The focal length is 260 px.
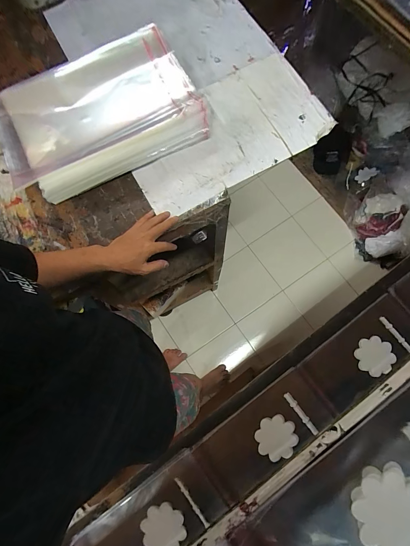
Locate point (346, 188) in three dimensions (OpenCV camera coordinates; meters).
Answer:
(0.815, -0.473, 1.553)

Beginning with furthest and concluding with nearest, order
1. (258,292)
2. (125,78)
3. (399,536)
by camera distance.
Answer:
(258,292)
(125,78)
(399,536)

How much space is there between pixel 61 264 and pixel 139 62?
0.512m

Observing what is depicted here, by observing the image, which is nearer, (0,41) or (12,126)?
(12,126)

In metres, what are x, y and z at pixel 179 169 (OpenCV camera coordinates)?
(-0.056, -0.229, 0.619)

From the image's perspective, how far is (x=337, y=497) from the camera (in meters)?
0.379

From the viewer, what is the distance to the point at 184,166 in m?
0.622

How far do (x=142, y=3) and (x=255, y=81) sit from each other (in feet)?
1.477

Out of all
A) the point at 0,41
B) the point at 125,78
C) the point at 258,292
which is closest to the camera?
the point at 125,78

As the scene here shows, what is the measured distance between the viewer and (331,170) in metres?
1.585

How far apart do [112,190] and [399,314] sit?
937 millimetres

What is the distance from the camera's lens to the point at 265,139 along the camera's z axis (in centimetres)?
63.8

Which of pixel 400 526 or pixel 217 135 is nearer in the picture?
pixel 400 526

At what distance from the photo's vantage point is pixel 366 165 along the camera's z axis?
1567mm

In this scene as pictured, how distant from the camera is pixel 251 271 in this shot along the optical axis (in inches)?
55.85

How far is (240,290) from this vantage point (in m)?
1.395

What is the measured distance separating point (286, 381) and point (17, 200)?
86.1cm

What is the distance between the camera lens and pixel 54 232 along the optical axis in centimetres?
59.1

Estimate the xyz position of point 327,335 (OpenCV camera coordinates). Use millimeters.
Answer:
(395, 204, 825)

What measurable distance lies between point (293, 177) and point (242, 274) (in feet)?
2.158

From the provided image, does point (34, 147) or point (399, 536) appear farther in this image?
point (34, 147)

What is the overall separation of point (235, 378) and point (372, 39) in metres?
1.955

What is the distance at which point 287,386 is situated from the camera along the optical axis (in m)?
0.781
